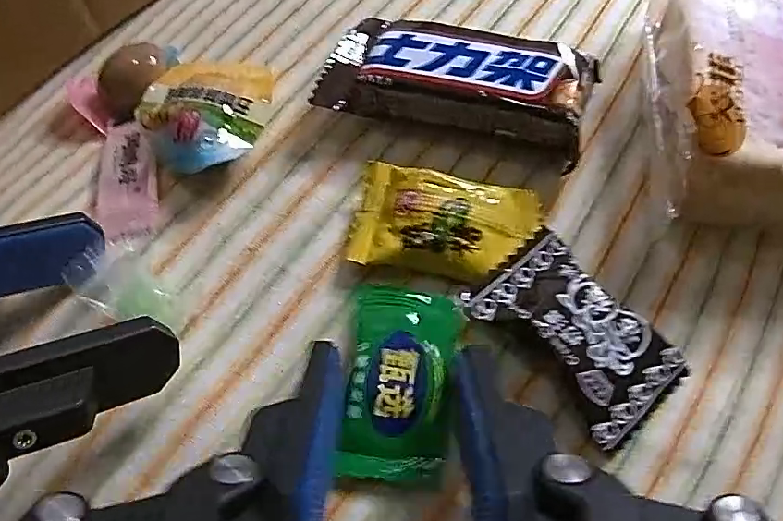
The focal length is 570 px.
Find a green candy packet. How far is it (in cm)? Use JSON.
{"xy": [397, 386], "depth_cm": 11.6}
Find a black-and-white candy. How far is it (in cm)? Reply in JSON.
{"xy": [581, 337], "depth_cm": 11.5}
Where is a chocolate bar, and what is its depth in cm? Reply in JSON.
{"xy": [459, 81], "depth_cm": 14.4}
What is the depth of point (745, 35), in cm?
12.1
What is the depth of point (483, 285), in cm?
13.0
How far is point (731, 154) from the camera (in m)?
0.11
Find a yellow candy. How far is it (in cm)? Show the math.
Position in the image: (442, 216)
Opposite edges: (355, 210), (535, 242)
Apparent size = √((535 − 355)² + (242 − 210)²) = 183 px
True size ≈ 4.5 cm
Distance = focal length × true size ÷ apparent size = 570 × 4.5 ÷ 183 = 14.0 cm
